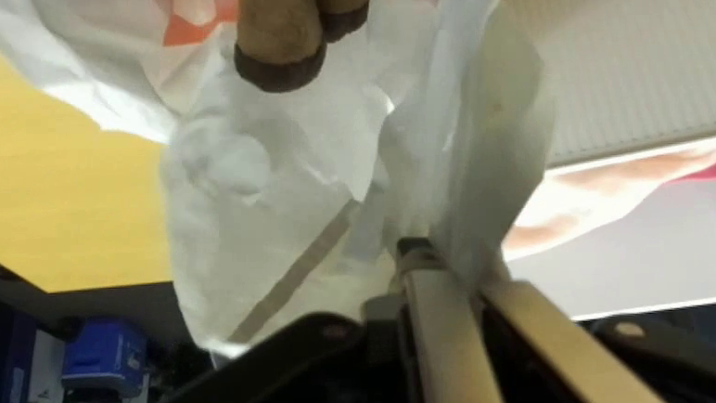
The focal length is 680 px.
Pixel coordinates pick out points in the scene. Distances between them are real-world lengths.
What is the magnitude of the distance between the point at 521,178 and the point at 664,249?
20.65 inches

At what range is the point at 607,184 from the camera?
447 millimetres

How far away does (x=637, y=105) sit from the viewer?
36.5 cm

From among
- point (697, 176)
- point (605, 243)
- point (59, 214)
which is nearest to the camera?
point (697, 176)

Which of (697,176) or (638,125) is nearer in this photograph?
(638,125)

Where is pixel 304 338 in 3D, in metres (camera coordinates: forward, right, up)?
(0.116, -0.009, -0.023)

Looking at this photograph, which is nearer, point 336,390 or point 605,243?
point 336,390

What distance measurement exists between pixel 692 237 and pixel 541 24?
29.3cm

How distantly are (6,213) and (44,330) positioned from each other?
12.242 feet

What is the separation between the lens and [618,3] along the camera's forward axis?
39.9 cm

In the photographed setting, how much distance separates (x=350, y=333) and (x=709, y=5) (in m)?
0.347

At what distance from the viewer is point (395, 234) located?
15.7cm

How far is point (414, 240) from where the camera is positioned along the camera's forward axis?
0.153m

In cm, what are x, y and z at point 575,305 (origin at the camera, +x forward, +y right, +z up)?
(61.5, 19.0, -9.1)

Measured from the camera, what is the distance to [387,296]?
5.51 inches

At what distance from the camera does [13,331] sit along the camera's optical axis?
147.11 inches

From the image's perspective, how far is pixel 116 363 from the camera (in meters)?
3.906

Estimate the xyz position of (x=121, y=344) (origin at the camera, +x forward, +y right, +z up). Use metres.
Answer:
(3.991, -1.411, -0.851)

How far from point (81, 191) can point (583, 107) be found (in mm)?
507

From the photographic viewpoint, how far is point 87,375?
3.881 m

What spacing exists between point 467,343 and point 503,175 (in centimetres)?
3.9

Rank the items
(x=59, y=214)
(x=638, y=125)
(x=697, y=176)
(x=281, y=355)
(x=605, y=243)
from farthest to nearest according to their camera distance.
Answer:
(x=59, y=214) > (x=605, y=243) > (x=697, y=176) > (x=638, y=125) > (x=281, y=355)
